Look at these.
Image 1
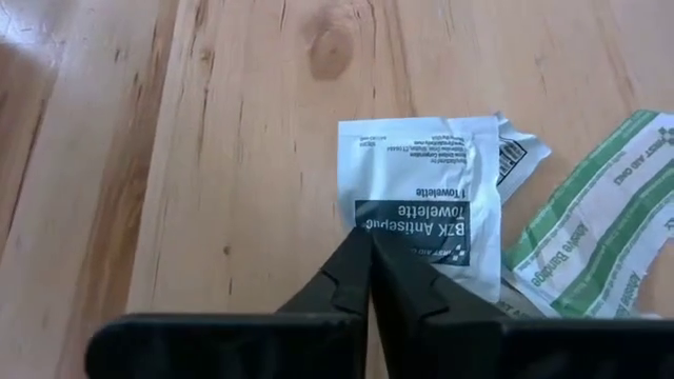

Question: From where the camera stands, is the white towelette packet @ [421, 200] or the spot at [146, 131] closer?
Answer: white towelette packet @ [421, 200]

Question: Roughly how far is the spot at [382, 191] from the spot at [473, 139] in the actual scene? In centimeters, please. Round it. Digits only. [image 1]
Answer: 3

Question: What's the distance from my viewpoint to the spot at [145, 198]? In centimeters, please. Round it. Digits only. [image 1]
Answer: 13

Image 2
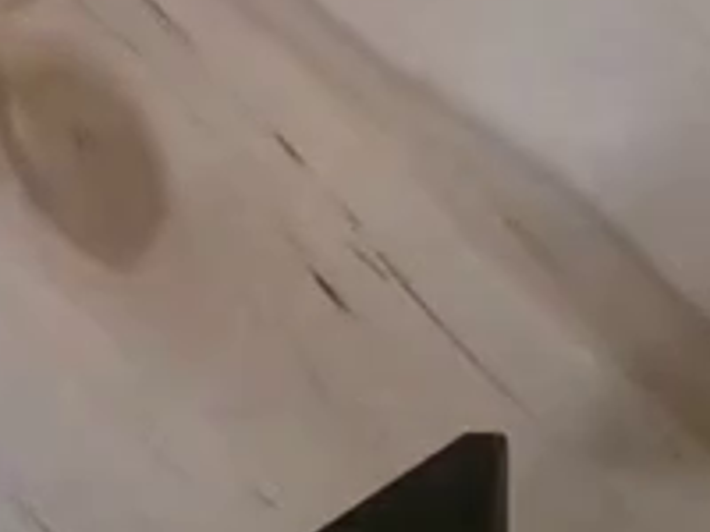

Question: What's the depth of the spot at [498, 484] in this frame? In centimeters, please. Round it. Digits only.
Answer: 9

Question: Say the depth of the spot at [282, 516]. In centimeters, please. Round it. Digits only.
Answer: 10

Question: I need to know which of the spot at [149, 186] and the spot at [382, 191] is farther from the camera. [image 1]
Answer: spot at [149, 186]

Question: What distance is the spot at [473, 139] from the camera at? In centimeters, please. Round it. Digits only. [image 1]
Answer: 10

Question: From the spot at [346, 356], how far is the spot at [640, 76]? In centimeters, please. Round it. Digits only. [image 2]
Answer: 3

